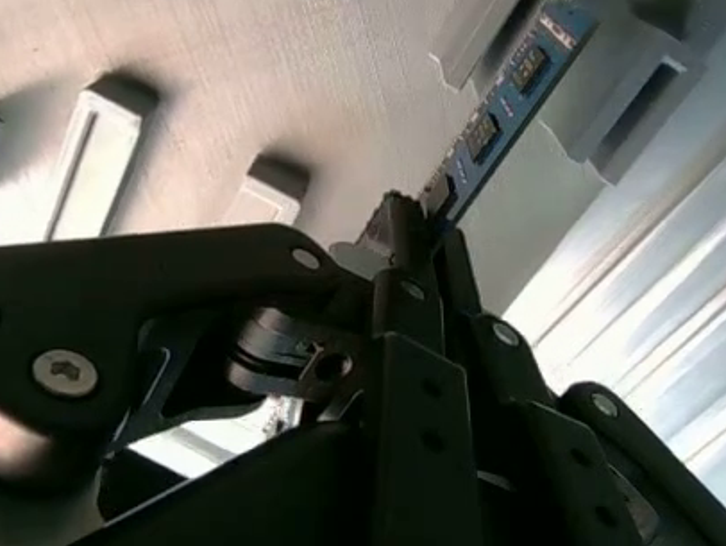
How far off is the surface at (310, 165) from whoever took this picture (mm)? Roughly is fine. Digits only.
Answer: 205
Camera-to-ram near (514, 88) range (mm)? Roughly is fine. Digits only.
Answer: 146
The fixture near (206, 20) or the surface at (553, 457), which one's closer?
Answer: surface at (553, 457)
Could you estimate how far the surface at (349, 172) is from the camera (mm)? Roughly is fine. Digits only.
Answer: 206
Relative to the camera, is the surface at (610, 8) nearer than the surface at (692, 287)? Answer yes or no.
Answer: Yes
